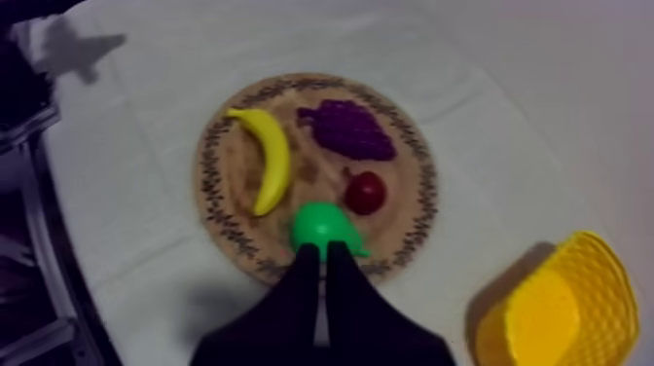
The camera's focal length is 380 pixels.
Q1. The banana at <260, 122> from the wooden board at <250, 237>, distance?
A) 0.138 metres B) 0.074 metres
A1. A)

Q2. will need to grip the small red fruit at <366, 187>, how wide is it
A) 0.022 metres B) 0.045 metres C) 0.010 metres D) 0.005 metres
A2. B)

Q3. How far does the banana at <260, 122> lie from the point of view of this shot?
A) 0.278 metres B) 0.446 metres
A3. B)

